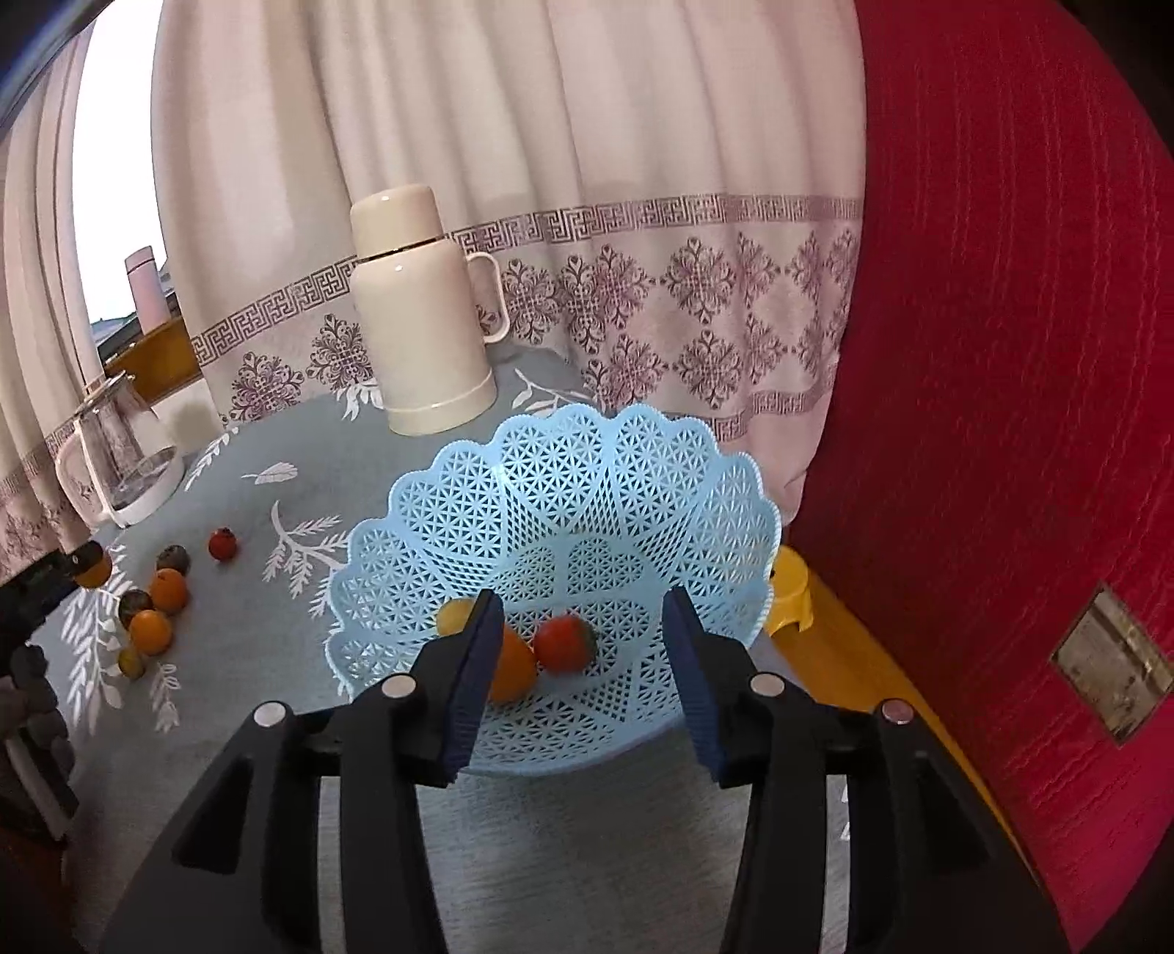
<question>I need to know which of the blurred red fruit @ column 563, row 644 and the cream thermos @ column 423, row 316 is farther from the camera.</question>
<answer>the cream thermos</answer>
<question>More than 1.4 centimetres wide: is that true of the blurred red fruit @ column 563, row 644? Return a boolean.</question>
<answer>true</answer>
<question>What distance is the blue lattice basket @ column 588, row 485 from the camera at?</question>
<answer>approx. 0.283 metres</answer>
